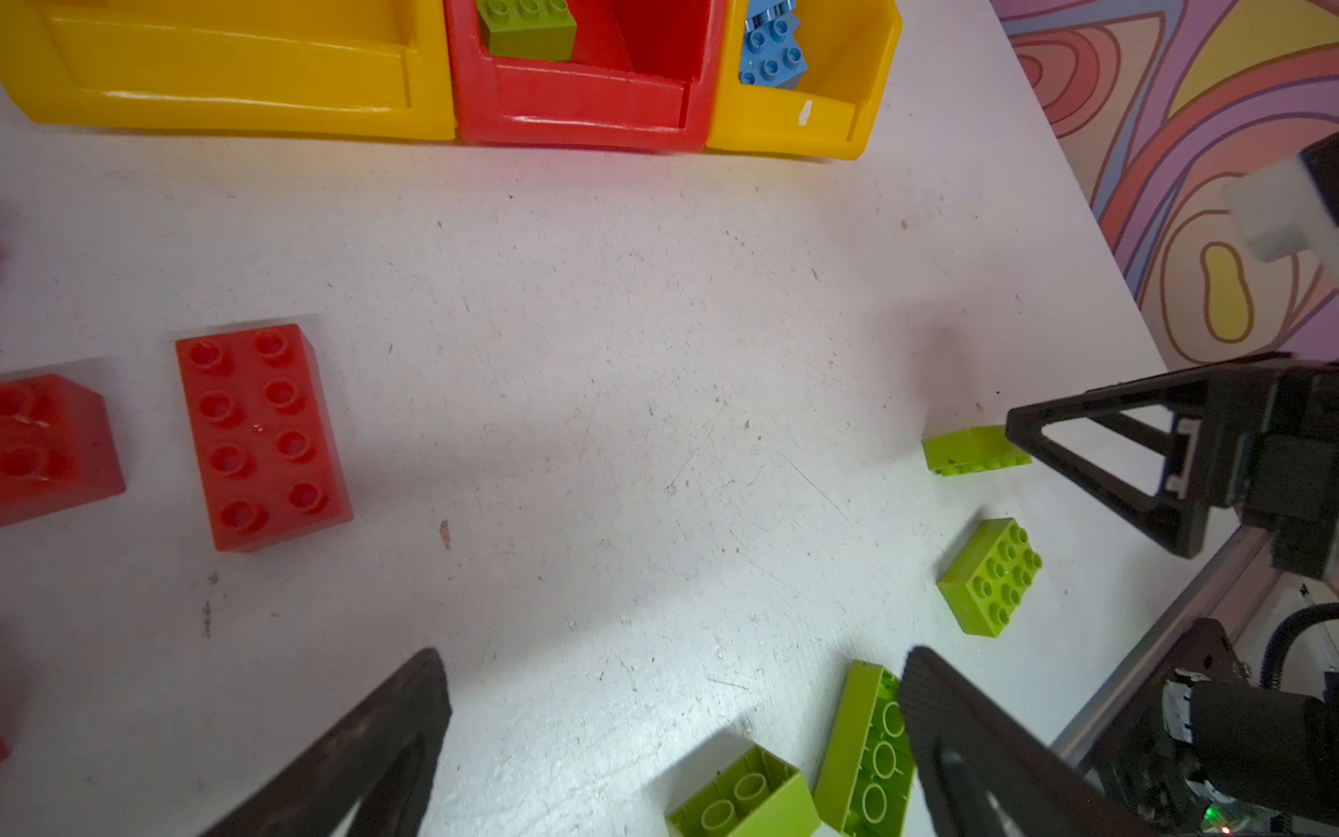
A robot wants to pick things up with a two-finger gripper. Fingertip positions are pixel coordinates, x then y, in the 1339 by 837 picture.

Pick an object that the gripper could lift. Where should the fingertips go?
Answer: [[935, 527], [1006, 657]]

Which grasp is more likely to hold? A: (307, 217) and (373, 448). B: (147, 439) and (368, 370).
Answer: B

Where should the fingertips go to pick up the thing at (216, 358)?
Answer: [[165, 466], [370, 418]]

